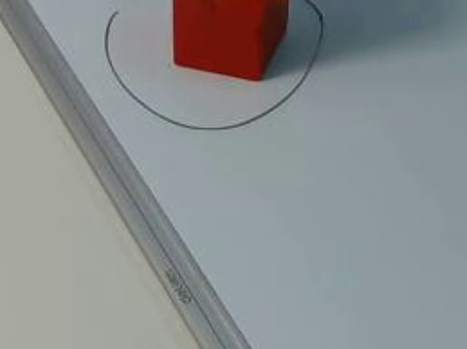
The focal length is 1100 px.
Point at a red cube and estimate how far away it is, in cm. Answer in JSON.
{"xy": [226, 35], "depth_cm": 58.2}
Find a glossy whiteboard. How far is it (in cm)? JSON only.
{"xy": [449, 245], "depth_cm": 51.6}
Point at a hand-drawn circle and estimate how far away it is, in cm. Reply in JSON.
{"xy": [186, 98], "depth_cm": 59.3}
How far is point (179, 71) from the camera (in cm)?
60.9
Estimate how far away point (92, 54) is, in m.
0.621
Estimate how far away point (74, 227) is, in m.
0.539
